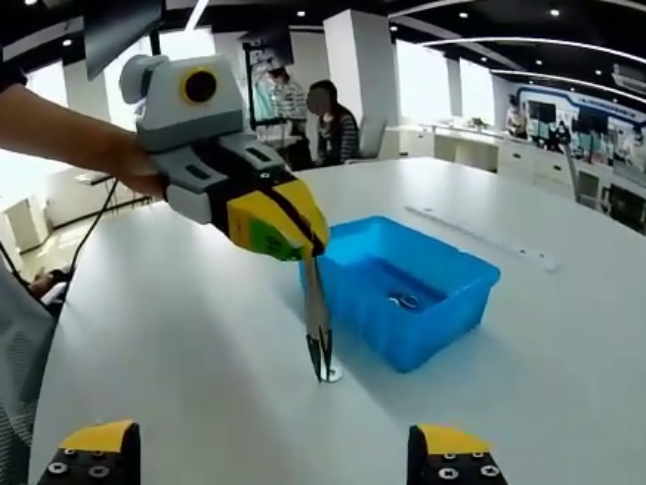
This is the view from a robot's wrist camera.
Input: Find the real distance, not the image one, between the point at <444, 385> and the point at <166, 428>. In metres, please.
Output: Around 0.19 metres, point to point.
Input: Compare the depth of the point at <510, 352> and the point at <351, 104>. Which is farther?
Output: The point at <351, 104> is deeper.
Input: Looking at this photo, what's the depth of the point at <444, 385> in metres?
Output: Its depth is about 0.19 metres.
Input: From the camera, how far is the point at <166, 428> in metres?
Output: It's roughly 0.16 metres from the lens.
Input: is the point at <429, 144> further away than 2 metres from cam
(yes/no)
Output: yes
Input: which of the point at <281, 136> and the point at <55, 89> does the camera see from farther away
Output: The point at <55, 89> is further.
